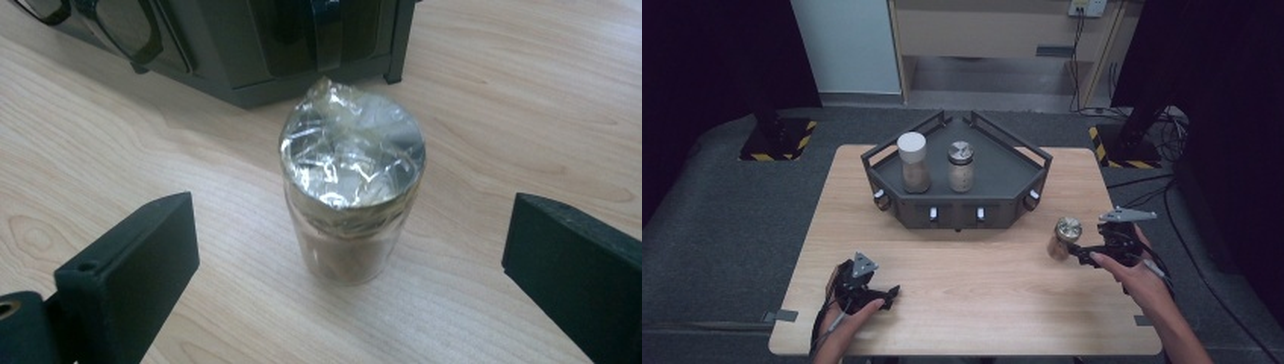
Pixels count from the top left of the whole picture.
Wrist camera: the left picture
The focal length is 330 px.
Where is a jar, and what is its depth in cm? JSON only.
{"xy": [350, 190], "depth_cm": 10.8}
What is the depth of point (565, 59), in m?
0.27
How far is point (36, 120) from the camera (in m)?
0.27
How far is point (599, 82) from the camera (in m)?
0.26
